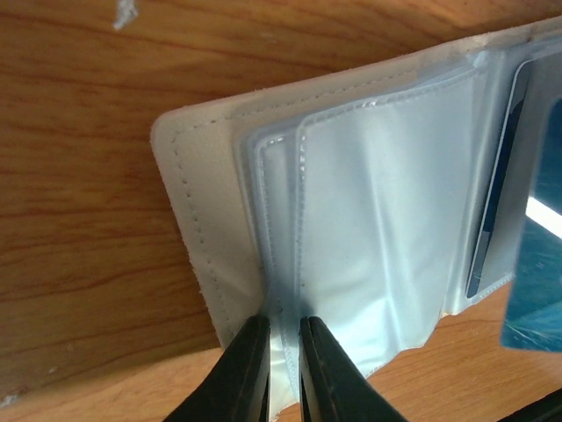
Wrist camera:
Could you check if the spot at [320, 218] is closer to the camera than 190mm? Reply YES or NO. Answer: YES
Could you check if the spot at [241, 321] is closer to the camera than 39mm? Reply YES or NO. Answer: NO
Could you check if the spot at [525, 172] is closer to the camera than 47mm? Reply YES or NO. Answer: NO
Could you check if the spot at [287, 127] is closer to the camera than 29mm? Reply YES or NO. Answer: NO
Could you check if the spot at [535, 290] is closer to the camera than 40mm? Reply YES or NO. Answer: NO
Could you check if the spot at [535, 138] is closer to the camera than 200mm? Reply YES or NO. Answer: YES
